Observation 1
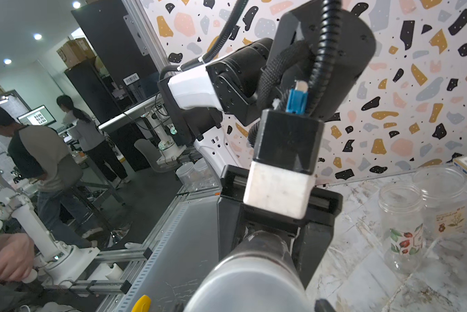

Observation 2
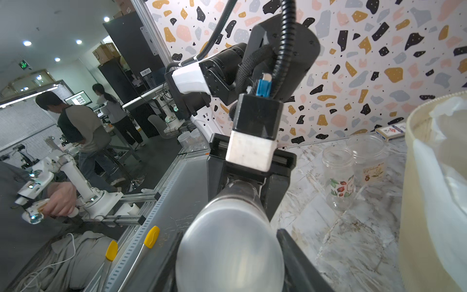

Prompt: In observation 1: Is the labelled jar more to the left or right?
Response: right

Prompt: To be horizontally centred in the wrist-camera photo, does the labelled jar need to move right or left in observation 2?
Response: left

